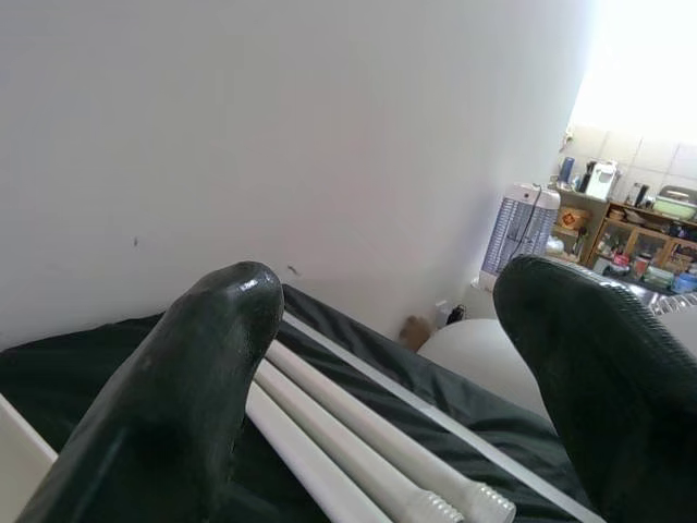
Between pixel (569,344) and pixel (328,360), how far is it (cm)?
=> 57.3 cm
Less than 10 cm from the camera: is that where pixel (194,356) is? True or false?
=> true
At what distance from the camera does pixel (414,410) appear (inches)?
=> 21.9 in
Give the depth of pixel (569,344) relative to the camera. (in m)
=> 0.076 m
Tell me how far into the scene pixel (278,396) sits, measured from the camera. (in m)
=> 0.490 m
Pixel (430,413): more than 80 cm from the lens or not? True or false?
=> false
